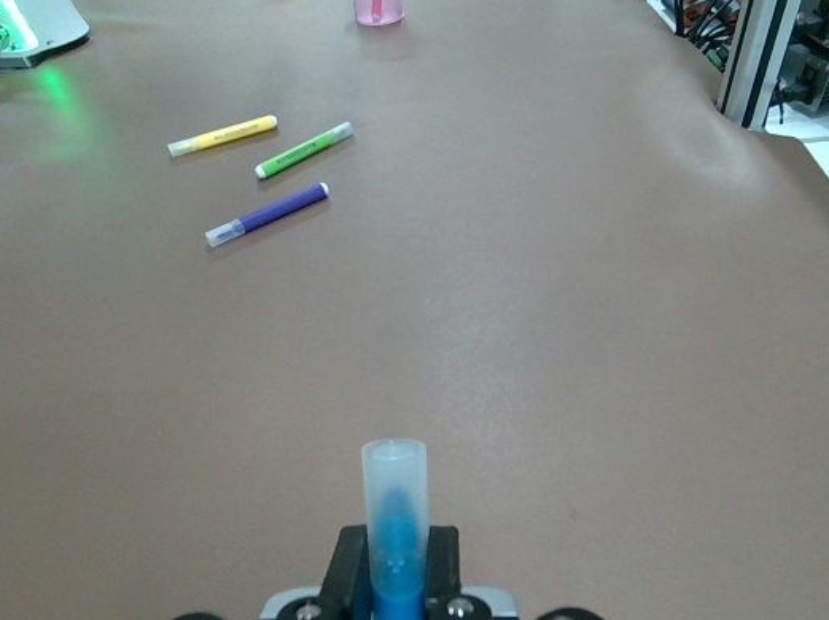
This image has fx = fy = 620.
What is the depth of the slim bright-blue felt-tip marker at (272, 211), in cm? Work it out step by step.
Actual size ≈ 12.9 cm
Edges: (207, 241), (326, 188)
Apparent size = √((326 − 207)² + (241 − 188)²) = 130 px
Distance = focal length × actual size / apparent size = 620 × 12.9 / 130 = 61.5 cm
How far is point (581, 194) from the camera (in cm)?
60.8
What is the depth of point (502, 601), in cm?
13.6
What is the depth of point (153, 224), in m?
0.63
